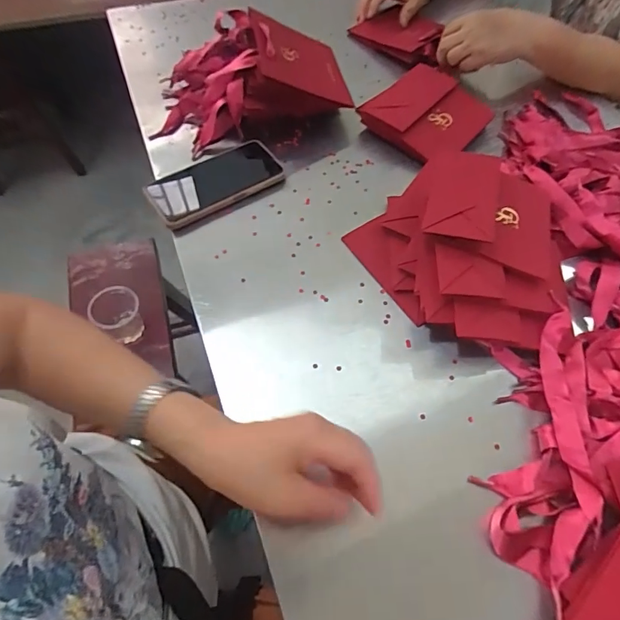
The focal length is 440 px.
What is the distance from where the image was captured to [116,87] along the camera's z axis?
1.310 meters

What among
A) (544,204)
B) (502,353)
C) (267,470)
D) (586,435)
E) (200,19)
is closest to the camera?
(267,470)

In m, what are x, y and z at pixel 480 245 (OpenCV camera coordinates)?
(0.169, -0.065, 0.422)

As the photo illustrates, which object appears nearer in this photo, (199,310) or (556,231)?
(199,310)

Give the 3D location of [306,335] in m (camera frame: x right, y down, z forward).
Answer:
(-0.003, 0.026, 0.462)

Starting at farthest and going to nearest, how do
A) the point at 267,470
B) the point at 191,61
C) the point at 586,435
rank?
the point at 191,61
the point at 586,435
the point at 267,470

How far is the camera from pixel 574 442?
38.5 centimetres

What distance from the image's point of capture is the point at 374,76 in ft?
2.334

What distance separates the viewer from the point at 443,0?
2.672 ft

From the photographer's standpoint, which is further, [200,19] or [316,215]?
[200,19]

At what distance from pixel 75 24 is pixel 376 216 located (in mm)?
1164

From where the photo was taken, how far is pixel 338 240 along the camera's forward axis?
517 mm

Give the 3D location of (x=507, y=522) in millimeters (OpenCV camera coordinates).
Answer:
(163, 175, 365)

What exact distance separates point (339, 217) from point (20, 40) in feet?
4.326

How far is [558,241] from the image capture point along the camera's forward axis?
0.517 metres

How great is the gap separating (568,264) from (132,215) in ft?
4.477

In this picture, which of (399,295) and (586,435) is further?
(399,295)

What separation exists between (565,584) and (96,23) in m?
1.481

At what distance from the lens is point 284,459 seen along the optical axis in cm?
29.6

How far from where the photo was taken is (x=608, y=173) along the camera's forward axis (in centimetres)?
53.3

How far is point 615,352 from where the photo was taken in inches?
17.74

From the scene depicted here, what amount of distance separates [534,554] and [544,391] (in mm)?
141

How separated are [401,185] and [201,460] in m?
0.410
